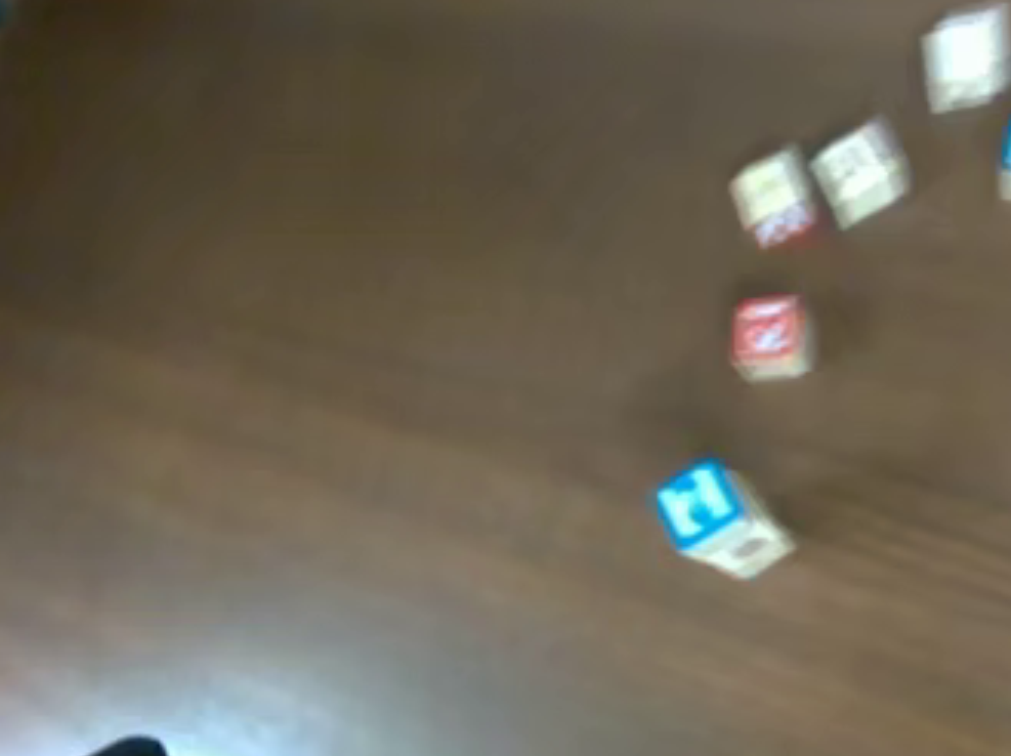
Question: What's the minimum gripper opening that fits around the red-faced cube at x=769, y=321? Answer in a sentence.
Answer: Side to side, the width of the red-faced cube at x=769, y=321 is about 3.9 centimetres.

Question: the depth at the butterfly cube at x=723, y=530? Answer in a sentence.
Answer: The z-distance from the camera to the butterfly cube at x=723, y=530 is 40.4 centimetres.

